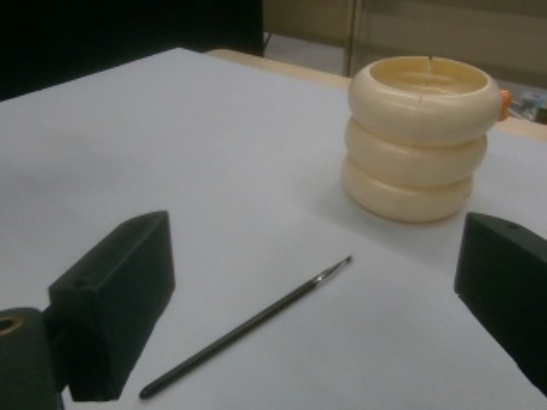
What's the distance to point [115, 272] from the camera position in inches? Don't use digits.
Three inches.

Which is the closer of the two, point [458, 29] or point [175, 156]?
Point [175, 156].

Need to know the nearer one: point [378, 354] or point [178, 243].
Point [378, 354].

